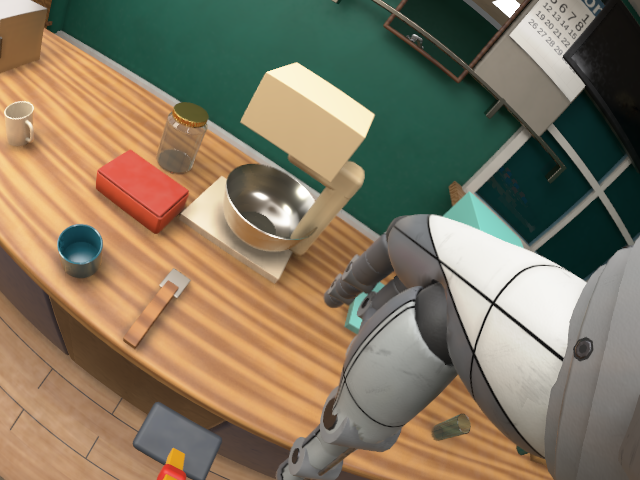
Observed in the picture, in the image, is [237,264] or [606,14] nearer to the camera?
[237,264]

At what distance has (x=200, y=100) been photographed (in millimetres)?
2441

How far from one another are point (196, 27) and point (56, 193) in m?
2.16

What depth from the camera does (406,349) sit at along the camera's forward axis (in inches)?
3.16

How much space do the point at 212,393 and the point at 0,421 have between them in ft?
3.84

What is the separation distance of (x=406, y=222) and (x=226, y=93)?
264.0 cm

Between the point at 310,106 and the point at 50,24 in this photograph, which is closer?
the point at 310,106

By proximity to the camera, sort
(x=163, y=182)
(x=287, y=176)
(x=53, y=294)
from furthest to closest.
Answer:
(x=287, y=176)
(x=163, y=182)
(x=53, y=294)

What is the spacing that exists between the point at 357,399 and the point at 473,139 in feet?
7.93

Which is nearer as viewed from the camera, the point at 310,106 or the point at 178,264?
the point at 310,106

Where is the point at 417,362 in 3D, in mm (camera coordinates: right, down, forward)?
(26, 32, 79)

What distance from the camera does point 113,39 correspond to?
2.21 m

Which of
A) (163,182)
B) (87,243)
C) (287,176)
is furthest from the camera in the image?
(287,176)

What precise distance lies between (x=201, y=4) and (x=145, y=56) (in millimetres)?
743

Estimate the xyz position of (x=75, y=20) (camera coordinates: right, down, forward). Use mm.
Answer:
(-2508, -2251, 2120)

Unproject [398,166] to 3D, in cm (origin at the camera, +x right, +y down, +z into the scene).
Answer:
(59.7, -55.9, 238.6)

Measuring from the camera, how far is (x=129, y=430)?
3.418 ft

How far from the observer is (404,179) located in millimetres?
2434

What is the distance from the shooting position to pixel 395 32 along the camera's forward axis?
5.594 ft

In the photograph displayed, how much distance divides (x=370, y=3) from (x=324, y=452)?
2.33m

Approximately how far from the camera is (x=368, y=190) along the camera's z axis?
2572 millimetres

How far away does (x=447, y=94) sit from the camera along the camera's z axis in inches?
77.54

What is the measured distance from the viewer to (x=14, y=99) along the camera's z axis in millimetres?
649
